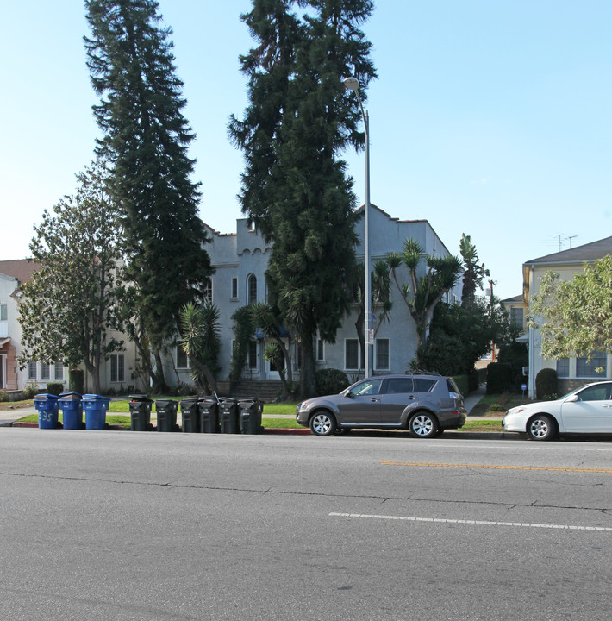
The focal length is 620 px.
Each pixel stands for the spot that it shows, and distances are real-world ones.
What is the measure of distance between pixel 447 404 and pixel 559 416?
8.13ft

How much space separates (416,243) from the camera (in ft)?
88.0

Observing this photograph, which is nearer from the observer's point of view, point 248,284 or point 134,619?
point 134,619

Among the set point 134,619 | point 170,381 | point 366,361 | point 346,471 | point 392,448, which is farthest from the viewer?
point 170,381

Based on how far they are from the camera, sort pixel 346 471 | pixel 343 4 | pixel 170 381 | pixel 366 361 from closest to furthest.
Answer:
pixel 346 471
pixel 366 361
pixel 343 4
pixel 170 381

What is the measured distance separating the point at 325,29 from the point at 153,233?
11.4 metres

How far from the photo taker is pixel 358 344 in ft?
94.5

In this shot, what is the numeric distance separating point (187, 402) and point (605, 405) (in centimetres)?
1044

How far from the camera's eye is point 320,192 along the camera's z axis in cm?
2498

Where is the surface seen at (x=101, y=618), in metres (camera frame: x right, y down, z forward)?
(-1.44, 2.16, 4.39)

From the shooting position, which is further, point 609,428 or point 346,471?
point 609,428

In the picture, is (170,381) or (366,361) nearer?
(366,361)

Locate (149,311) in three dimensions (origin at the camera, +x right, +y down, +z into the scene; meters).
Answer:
(-7.01, 0.06, 28.02)

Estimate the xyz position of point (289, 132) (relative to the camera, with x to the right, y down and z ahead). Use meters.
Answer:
(-0.67, -7.06, 24.78)

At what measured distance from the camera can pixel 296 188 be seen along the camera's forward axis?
24297 mm

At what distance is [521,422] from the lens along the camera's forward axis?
14.2m

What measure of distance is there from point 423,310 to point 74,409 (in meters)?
14.4

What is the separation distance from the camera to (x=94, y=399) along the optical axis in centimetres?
1847

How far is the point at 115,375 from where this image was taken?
3466 centimetres

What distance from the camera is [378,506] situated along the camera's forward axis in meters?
7.40

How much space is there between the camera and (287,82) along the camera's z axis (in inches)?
1064

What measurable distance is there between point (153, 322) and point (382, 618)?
24.6 meters

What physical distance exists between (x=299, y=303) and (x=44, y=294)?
13.1 m
